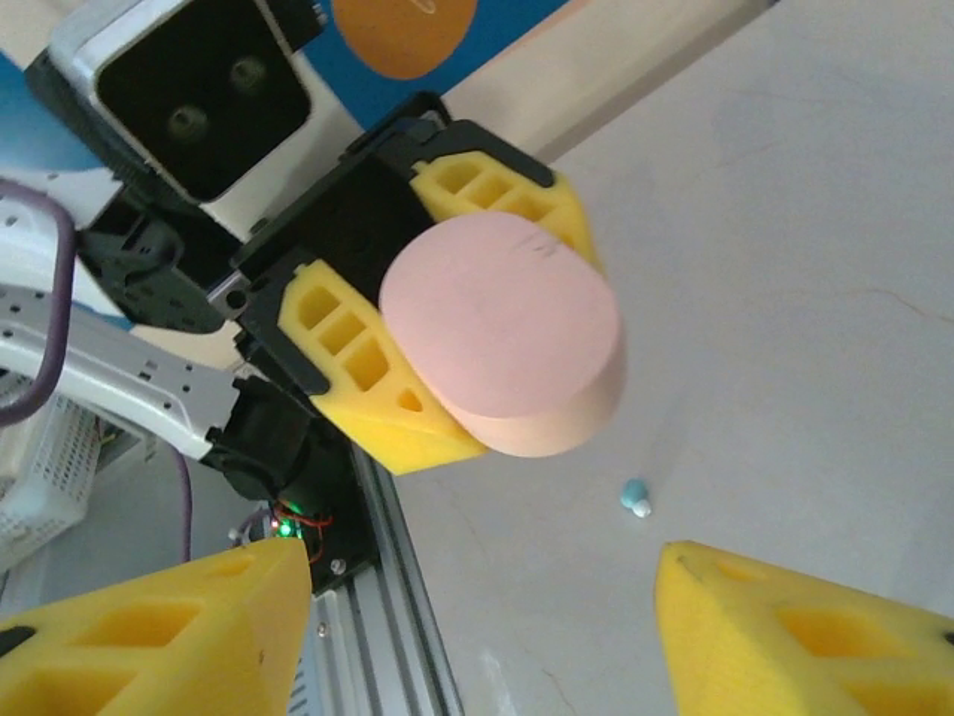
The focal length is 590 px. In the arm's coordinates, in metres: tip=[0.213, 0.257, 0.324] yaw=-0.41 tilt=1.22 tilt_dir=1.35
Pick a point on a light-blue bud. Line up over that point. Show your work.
Light-blue bud: pixel (637, 497)
Where the gripper would land: below the image
Error right in the image ≈ -0.028 m
Error up in the image ≈ 0.158 m
Image right, in the arm's axes = (cos(yaw), sin(yaw)) = (cos(-0.41), sin(-0.41)) = (0.917, -0.399)
Image up, in the arm's axes = (-sin(yaw), cos(yaw)) = (0.399, 0.917)
Move = error right × image right + error up × image up = -0.028 × (0.917, -0.399) + 0.158 × (0.399, 0.917) = (0.037, 0.156) m
Target = tip + move = (0.213, 0.257) + (0.037, 0.156) = (0.250, 0.413) m
Length of the move = √(0.037² + 0.156²) = 0.160 m
Already lined up (within 0.02 m)? 0.160 ≥ 0.02, so no
